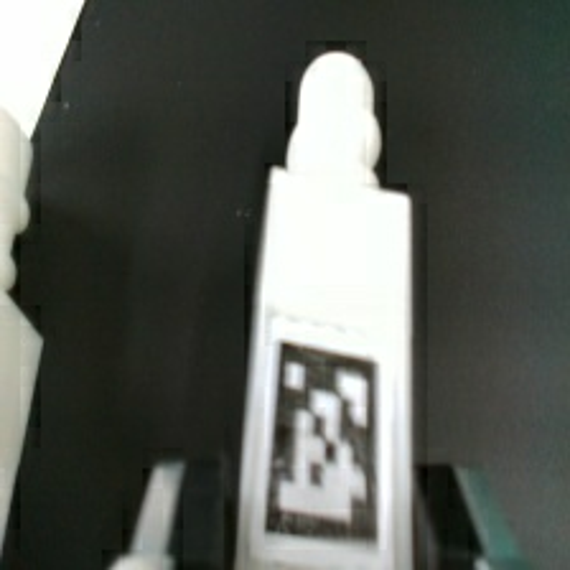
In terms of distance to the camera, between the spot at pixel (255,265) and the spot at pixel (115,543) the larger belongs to the spot at pixel (255,265).
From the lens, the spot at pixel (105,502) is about 3.9 in away.
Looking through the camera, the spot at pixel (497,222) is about 4.9 in away.
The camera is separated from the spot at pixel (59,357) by 4.2 in.
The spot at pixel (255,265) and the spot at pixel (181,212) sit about 0.9 in from each other.
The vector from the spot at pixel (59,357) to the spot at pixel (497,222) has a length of 5.1 in.
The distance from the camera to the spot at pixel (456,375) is 4.4 in.
